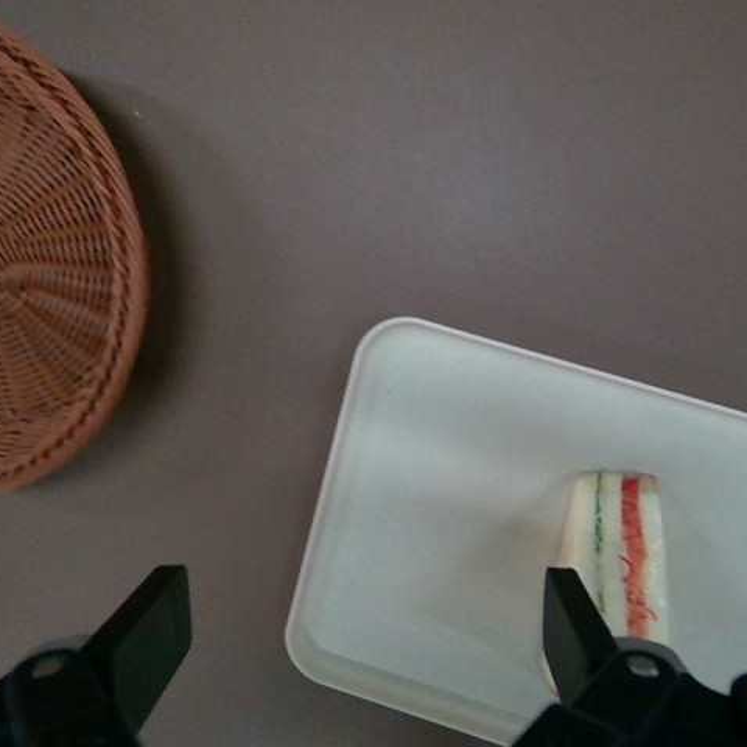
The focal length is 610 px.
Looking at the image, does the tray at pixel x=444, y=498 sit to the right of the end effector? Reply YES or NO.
YES

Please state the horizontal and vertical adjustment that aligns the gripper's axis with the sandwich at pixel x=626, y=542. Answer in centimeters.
13.4 cm to the right / 7.0 cm down

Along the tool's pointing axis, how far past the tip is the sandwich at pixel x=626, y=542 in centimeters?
about 17.4 cm

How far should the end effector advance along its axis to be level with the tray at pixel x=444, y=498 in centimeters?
about 22.7 cm

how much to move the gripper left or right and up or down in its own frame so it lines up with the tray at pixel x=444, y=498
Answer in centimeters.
3.2 cm to the right / 6.3 cm down

